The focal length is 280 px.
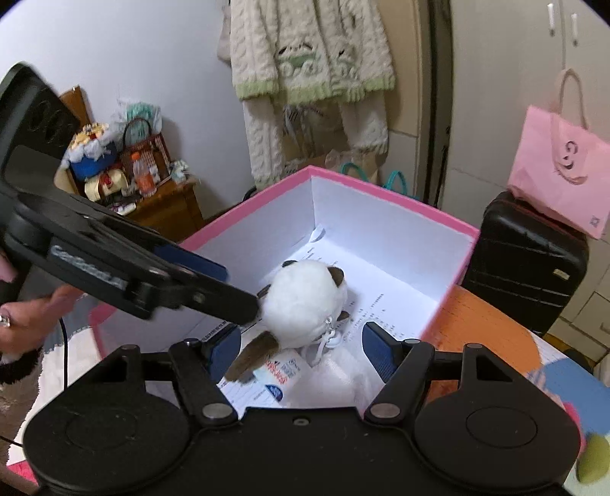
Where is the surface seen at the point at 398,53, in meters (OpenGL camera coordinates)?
(0.362, 0.776, -0.787)

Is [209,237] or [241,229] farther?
[241,229]

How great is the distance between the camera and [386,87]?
81.1cm

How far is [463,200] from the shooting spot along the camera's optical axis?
87.5 cm

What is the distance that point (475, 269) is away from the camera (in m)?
0.737

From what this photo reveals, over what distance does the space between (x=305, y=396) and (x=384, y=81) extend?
98.0cm

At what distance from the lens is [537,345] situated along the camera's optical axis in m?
0.230

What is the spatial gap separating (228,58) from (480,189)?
121.5 centimetres

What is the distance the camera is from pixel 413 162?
107.0 centimetres

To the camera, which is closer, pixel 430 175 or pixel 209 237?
pixel 209 237

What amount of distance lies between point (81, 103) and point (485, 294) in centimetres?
168.1

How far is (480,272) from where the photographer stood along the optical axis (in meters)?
0.727

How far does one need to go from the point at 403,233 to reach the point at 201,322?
23.8 cm

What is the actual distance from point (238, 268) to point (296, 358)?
4.81 inches

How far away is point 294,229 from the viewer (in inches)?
14.03

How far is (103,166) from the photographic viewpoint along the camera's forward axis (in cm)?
87.0

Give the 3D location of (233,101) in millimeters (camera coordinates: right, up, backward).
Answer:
(-343, 831, -1246)

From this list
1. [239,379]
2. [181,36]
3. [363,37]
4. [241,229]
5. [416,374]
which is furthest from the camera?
[181,36]

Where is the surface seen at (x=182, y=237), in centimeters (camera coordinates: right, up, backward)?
(-48.2, 11.0, -108.4)

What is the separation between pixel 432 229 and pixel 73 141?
120.8 cm

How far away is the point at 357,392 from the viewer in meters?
0.197

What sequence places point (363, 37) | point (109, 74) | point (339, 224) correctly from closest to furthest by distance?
point (339, 224), point (363, 37), point (109, 74)

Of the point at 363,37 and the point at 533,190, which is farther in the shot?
the point at 363,37
